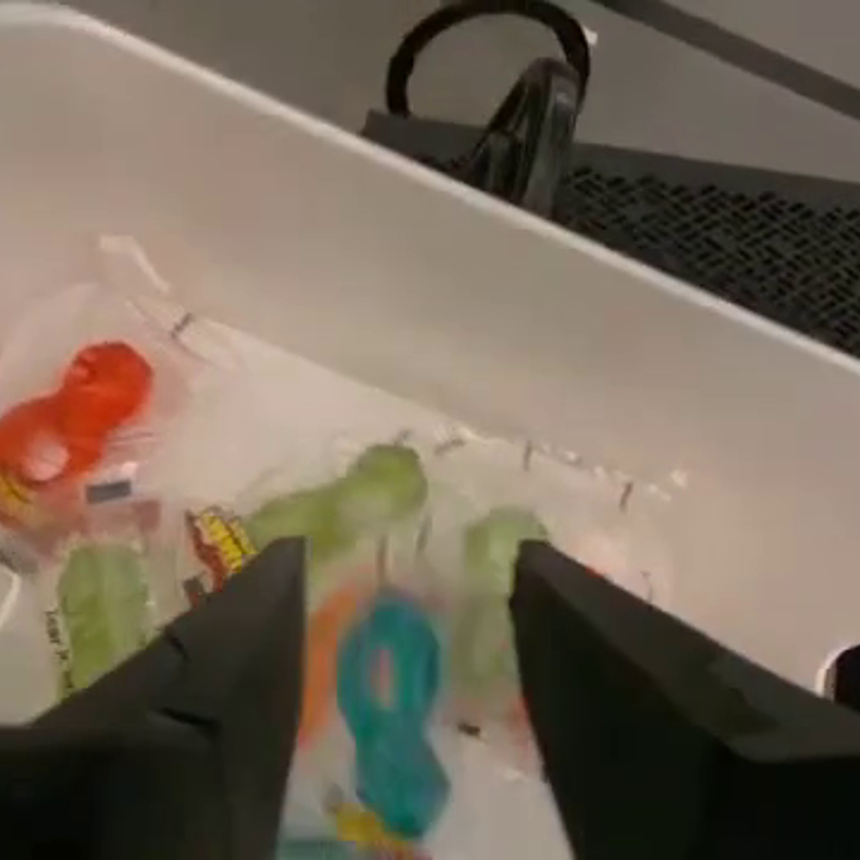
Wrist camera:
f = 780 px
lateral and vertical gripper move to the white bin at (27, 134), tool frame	left 6.3 centimeters, up 5.7 centimeters
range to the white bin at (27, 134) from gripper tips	9.5 centimeters
